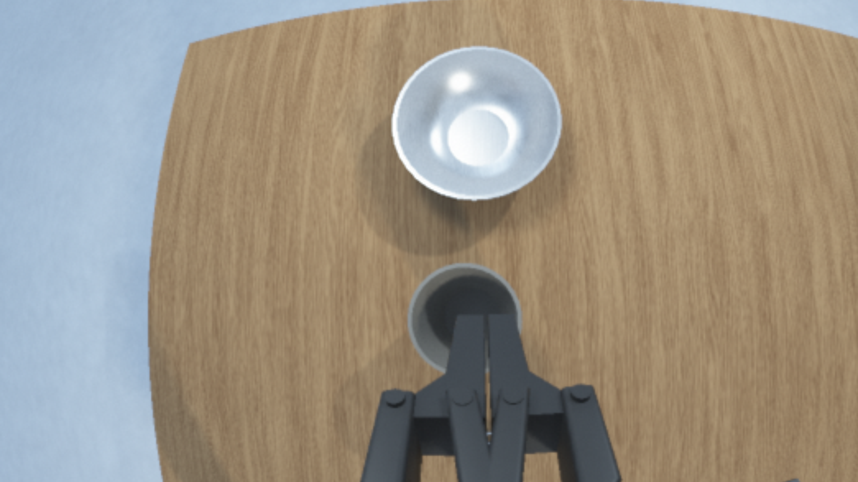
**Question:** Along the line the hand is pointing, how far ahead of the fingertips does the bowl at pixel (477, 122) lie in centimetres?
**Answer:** 32.7

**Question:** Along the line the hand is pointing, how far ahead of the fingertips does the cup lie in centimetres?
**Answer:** 22.3

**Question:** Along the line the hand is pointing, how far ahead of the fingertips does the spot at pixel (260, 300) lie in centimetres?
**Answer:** 23.0

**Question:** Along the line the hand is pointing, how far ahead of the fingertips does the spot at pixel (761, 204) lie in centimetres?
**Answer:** 26.7

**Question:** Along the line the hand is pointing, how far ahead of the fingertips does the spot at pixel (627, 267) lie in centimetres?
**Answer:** 23.7

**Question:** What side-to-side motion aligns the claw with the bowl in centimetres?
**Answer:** left: 0.3

